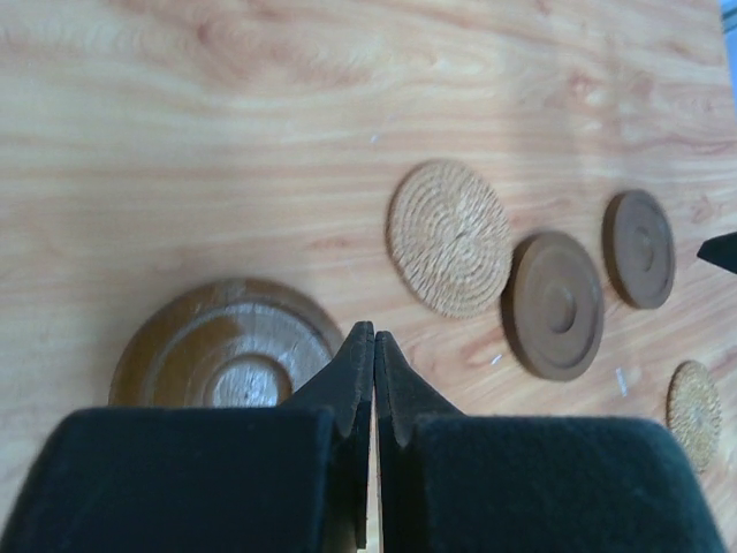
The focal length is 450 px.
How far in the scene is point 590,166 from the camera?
0.38 m

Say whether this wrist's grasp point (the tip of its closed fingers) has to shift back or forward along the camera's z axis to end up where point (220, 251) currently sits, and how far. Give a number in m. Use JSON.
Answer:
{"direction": "forward", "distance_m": 0.058}

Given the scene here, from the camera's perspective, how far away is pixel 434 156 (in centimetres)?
28.5

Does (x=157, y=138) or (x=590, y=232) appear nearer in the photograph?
(x=157, y=138)

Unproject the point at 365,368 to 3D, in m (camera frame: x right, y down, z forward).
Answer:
(-0.002, 0.020, 0.103)

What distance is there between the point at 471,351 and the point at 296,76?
0.19 meters

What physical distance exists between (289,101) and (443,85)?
0.376 ft

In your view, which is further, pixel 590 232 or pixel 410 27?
pixel 590 232

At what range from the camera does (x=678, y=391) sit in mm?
429

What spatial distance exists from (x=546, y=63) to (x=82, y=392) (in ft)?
1.26

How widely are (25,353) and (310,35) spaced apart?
202mm

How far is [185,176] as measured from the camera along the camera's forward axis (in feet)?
0.66

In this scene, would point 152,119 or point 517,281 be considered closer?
point 152,119

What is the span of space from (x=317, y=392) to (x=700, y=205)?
56.9 centimetres

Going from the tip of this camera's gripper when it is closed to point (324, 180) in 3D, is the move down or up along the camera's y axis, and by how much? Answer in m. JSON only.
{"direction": "up", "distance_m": 0.072}

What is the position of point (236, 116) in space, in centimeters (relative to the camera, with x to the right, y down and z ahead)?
(-6.7, -7.9, 21.7)

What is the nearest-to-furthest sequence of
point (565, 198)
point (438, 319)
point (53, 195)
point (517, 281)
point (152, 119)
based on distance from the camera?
1. point (53, 195)
2. point (152, 119)
3. point (438, 319)
4. point (517, 281)
5. point (565, 198)

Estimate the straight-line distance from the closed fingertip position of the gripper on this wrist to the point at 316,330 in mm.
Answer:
78

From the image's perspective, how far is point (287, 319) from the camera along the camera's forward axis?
215 mm

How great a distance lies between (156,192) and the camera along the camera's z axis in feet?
0.64

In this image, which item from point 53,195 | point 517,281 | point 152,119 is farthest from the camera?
point 517,281

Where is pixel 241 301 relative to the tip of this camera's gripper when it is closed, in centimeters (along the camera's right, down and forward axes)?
(-6.0, -0.9, 5.3)

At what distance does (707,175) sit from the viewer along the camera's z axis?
51.8 cm

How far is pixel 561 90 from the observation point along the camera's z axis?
0.37 meters

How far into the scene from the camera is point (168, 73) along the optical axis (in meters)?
0.20

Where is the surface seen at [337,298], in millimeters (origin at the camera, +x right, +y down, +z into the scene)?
(-20, 10, 239)

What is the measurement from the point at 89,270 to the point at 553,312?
0.28 metres
